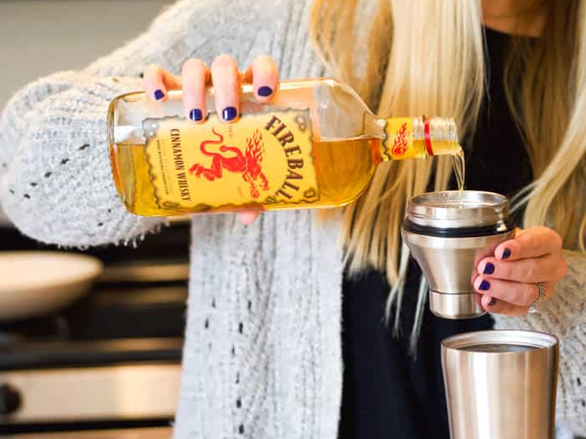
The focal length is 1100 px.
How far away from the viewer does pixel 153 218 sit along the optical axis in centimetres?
103

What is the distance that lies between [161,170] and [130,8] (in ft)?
5.20

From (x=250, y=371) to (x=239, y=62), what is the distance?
0.32 meters

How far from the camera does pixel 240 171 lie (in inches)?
34.0

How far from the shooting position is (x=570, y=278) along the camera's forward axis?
0.98m

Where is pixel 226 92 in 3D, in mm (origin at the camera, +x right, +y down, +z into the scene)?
(-51, -99, 855)

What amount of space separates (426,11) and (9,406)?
1.12 meters

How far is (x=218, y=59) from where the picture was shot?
872mm

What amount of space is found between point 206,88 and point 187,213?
0.11m

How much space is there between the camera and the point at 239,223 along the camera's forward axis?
3.71ft

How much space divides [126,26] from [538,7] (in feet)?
4.47

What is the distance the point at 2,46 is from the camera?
239 cm

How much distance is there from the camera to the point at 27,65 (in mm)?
2391

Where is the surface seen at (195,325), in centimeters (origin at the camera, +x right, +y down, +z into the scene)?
(-10, 11, 117)

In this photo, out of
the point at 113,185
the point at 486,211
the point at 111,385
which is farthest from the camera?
the point at 111,385

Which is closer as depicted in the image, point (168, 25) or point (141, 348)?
point (168, 25)

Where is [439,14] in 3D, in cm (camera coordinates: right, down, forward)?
(14, -20, 105)

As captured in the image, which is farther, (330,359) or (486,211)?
(330,359)

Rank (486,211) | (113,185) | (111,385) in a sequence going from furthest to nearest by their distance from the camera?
(111,385), (113,185), (486,211)

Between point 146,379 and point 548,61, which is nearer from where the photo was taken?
point 548,61

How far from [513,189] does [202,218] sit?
0.33 metres

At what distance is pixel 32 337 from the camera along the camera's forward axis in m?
1.93

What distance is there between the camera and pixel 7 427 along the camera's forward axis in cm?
187
